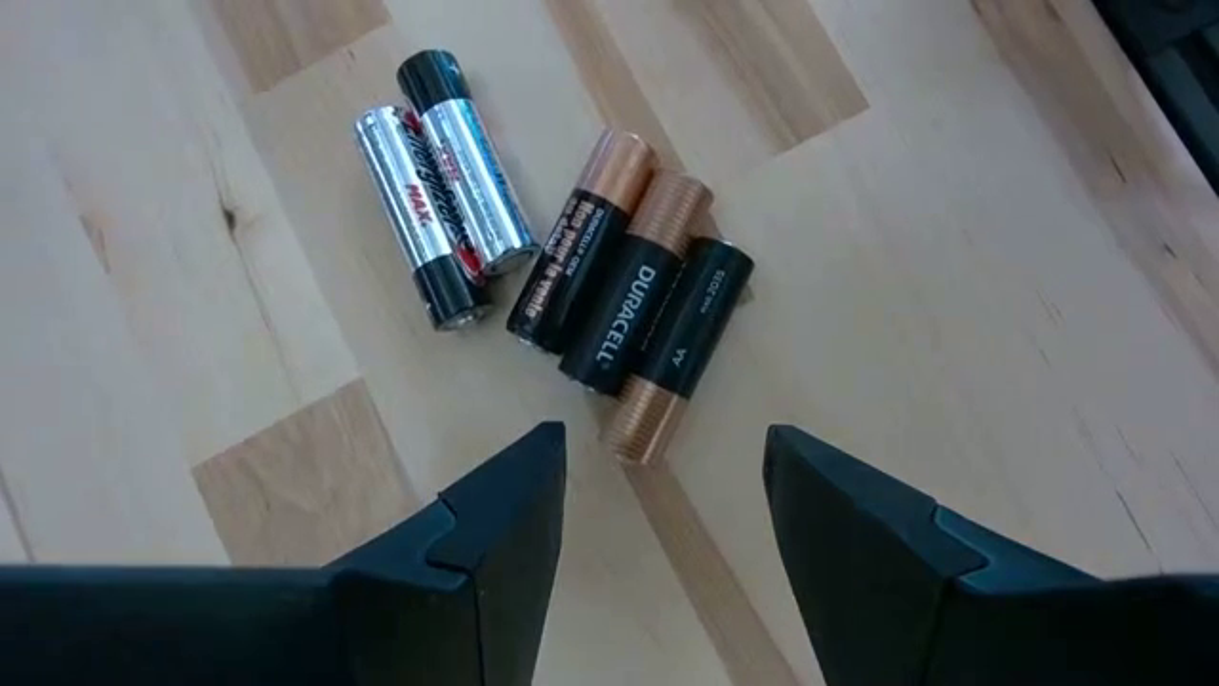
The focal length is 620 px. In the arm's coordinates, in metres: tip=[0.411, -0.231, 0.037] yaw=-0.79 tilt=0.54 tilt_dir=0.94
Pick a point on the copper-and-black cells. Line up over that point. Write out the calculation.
Copper-and-black cells: pixel (639, 313)
Where the gripper would land: (673, 457)
Offset right in the picture ~ -0.006 m
Offset up in the picture ~ 0.028 m
Picture right, in the arm's axes = (cos(yaw), sin(yaw)) = (cos(-0.79), sin(-0.79)) = (0.704, -0.710)
Picture up, in the arm's axes = (-sin(yaw), cos(yaw)) = (0.710, 0.704)
Move = offset right * picture right + offset up * picture up = -0.006 * (0.704, -0.710) + 0.028 * (0.710, 0.704) = (0.016, 0.024) m
Goal = tip + move = (0.411, -0.231) + (0.016, 0.024) = (0.427, -0.207) m
Length of the move = sqrt(0.016**2 + 0.024**2) = 0.029 m
Lined up already (within 0.02 m)? 0.029 >= 0.02, so no
